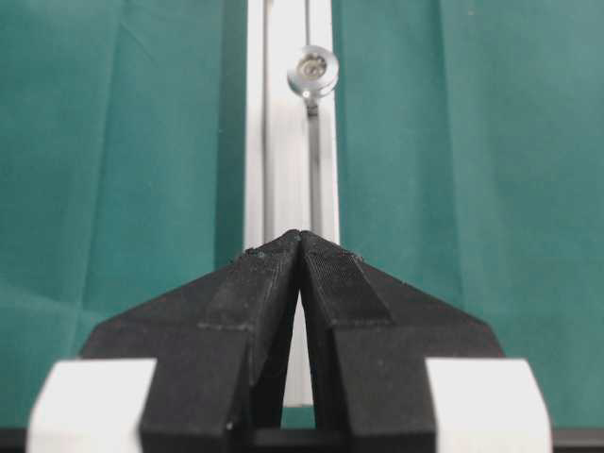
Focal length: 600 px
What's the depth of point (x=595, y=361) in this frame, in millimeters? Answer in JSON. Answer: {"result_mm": 361}
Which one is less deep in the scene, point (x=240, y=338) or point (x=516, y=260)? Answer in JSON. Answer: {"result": "point (x=240, y=338)"}
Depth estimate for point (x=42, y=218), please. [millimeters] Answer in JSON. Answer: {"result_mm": 397}
